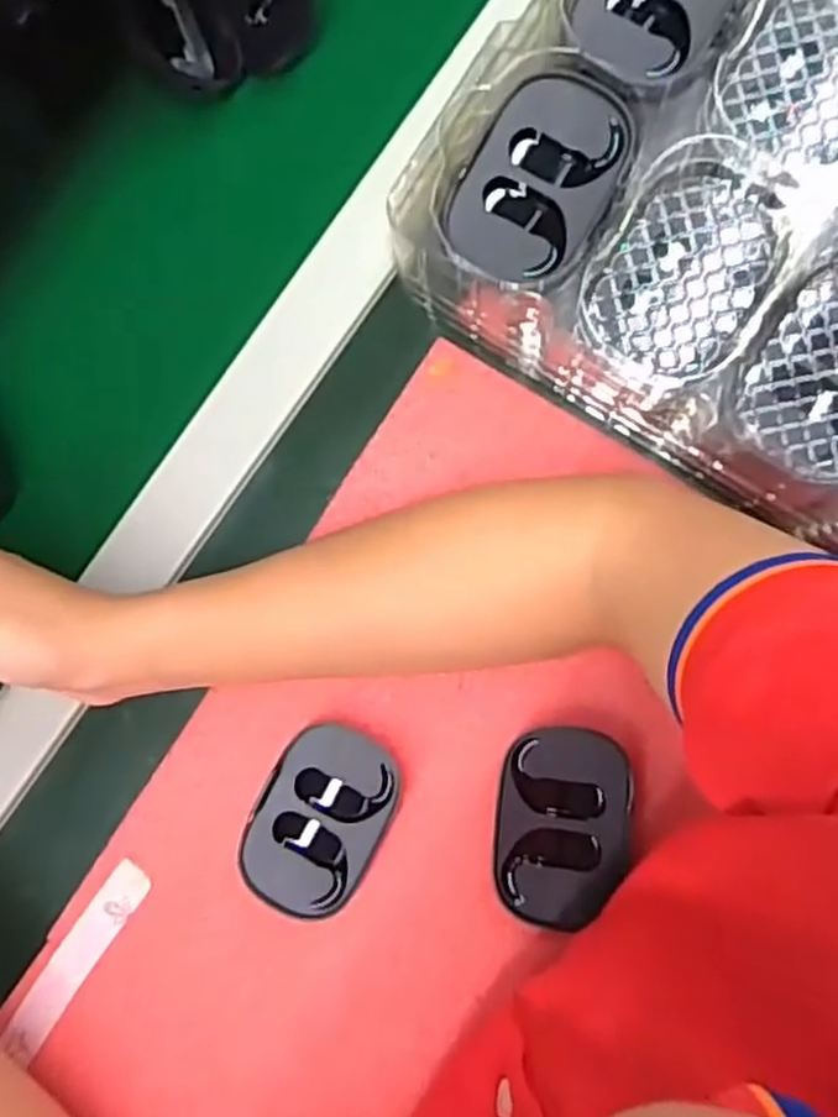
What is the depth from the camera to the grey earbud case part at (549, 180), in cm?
36.8
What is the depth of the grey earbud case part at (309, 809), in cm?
41.4
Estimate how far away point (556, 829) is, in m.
0.394
